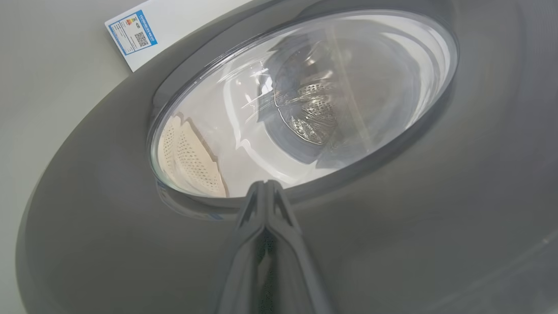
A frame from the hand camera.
Please verify whether the lens is less than 20 cm from the surface at (92, 43). No.
Estimate how far from the lens the surface at (16, 209) is. I need it in cm. Reply in plain English. The depth is 36 cm.
Which sits in front relative to the camera, the surface at (19, 109) or the surface at (87, 80)? Reply in plain English. Going with the surface at (19, 109).
Tell me how far into the scene the surface at (141, 32) sits, measured from the camera. I need it in cm. Reply in plain English. Estimated at 48 cm.
